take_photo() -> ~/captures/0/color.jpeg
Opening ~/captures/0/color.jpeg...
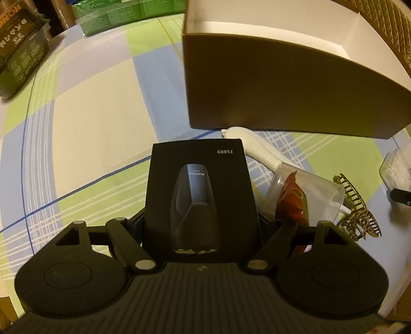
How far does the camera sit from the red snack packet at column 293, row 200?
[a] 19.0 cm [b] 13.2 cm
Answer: b
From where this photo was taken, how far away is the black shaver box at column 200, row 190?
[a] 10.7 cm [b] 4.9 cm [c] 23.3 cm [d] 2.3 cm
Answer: a
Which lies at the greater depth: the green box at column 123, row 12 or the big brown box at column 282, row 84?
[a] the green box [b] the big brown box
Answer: a
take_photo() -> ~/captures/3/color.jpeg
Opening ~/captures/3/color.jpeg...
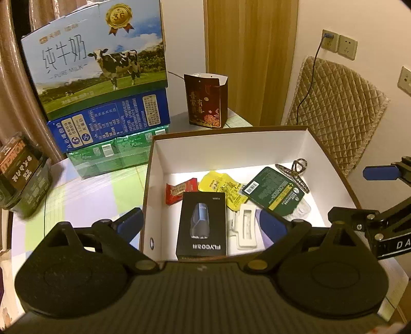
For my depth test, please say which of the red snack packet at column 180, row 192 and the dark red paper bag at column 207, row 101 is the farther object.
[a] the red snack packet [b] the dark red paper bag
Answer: b
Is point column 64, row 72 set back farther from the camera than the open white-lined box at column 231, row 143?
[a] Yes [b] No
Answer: b
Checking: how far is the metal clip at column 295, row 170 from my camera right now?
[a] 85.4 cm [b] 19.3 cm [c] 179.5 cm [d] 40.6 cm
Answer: d
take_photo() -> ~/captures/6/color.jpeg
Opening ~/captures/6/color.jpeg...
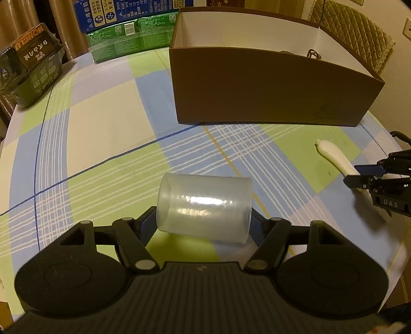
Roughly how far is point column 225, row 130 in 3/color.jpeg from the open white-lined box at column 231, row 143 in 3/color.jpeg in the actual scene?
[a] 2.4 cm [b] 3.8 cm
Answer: b
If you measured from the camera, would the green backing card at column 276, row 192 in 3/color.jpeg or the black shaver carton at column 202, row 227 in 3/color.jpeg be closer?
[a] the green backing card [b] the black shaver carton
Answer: b
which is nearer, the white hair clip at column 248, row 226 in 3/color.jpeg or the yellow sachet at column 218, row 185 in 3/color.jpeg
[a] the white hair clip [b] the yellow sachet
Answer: a
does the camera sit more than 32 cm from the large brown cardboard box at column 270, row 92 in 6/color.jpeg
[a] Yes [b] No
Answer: b
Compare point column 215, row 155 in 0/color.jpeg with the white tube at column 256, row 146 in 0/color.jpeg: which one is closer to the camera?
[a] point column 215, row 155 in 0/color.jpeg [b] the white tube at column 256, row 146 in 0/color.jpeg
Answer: a
